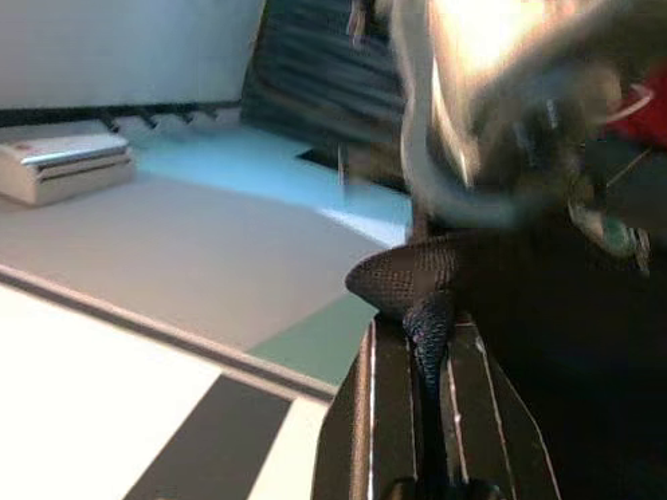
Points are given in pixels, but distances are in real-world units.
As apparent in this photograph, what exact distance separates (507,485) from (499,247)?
0.177ft

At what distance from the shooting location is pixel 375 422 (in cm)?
7.3

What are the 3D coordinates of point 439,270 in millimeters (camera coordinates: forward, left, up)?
(98, -19, -4)

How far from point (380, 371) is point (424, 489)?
1.7 cm

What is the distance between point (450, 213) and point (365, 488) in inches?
2.26

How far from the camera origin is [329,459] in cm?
7.2

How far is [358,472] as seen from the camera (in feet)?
0.223

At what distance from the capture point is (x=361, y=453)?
7.0 cm

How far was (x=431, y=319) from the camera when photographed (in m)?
0.085

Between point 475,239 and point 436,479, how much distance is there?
0.050 metres

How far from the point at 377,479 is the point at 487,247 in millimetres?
56

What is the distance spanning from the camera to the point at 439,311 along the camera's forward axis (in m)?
0.086

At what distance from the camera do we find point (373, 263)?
10.0 cm

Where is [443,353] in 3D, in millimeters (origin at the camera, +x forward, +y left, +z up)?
(81, -16, -15)

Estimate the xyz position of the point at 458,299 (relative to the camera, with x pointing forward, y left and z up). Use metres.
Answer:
(0.100, -0.023, -0.009)

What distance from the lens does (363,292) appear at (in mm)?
98

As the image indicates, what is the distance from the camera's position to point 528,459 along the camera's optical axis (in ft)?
0.225
